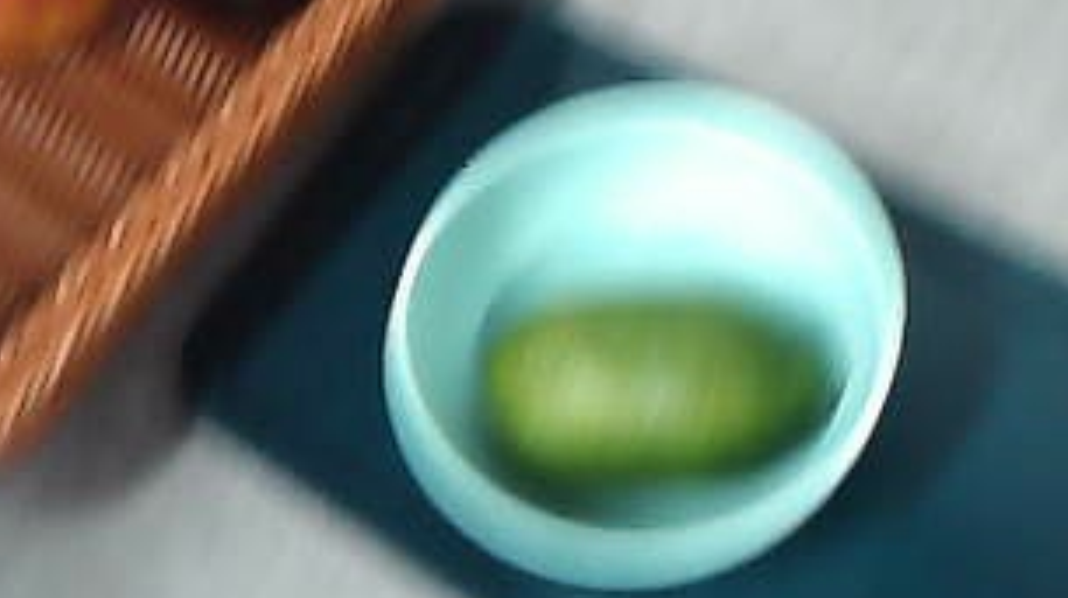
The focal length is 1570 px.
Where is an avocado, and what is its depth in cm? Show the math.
Position in the image: (649, 389)
Edges: (477, 407), (828, 407)
Apparent span = 828 - 477 = 351 px
Physical span ~ 8.4 cm
Depth = focal length * physical span / apparent span = 1570 * 8.4 / 351 = 37.6 cm
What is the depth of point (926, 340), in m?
0.413
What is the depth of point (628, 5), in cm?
46.5
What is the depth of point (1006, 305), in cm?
41.2
